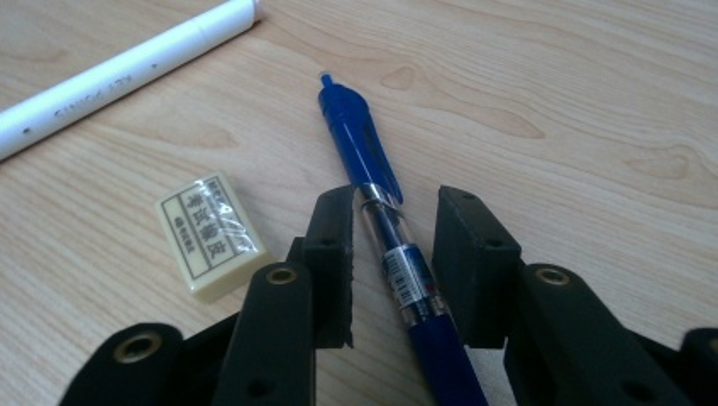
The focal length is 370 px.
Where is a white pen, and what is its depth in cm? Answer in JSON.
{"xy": [58, 105], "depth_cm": 12.8}
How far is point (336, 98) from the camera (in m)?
0.130
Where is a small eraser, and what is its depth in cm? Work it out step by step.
Position in the image: (220, 251)
Edge pixels: (182, 188), (238, 286)
Apparent size = √((238 - 182)² + (286 - 188)²) = 113 px
Physical size ≈ 3.3 cm
Distance = focal length × physical size / apparent size = 370 × 3.3 / 113 = 10.8 cm
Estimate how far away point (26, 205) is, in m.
0.119
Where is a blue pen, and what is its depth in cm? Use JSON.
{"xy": [437, 344], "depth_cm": 8.8}
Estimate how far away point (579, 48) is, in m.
0.155
